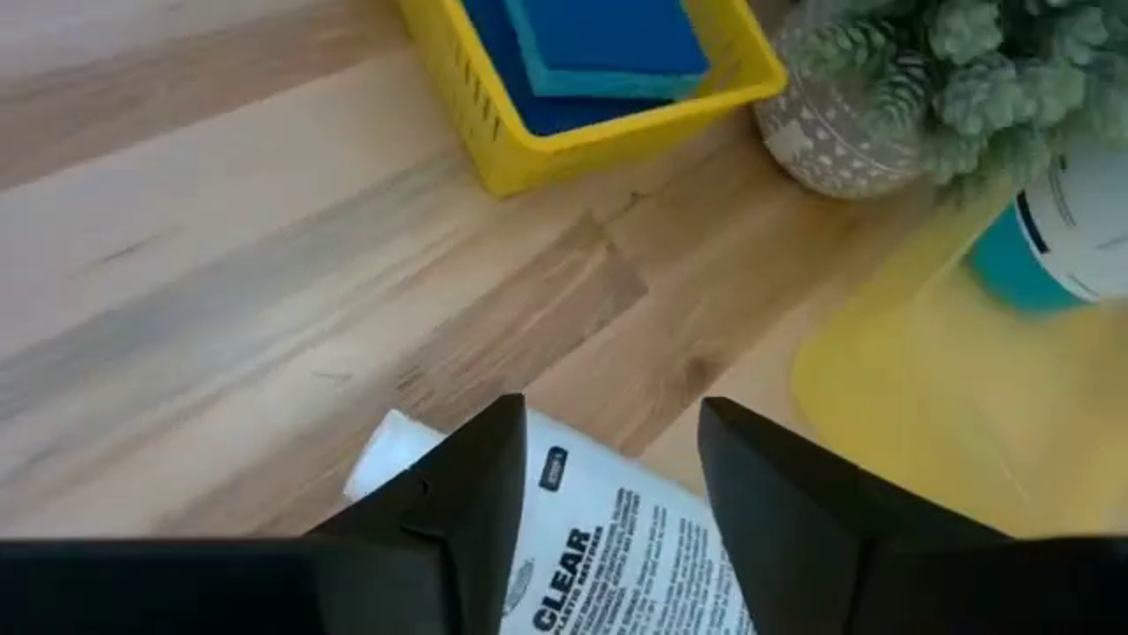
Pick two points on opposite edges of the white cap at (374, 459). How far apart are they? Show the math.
Physical size: about 2.5 cm
Edge pixels: (345, 484), (418, 423)
Size in the image = sqrt((418 - 345)^2 + (484 - 423)^2) = 95 px
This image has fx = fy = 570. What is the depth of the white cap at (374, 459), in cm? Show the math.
Depth = focal length * physical size / size in the image = 570 * 2.5 / 95 = 15.0 cm
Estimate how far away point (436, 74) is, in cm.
21.6
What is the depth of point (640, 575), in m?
0.159
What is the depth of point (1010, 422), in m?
0.288
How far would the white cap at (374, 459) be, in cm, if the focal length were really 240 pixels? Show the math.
Depth = focal length * physical size / size in the image = 240 * 2.5 / 95 = 6.3 cm
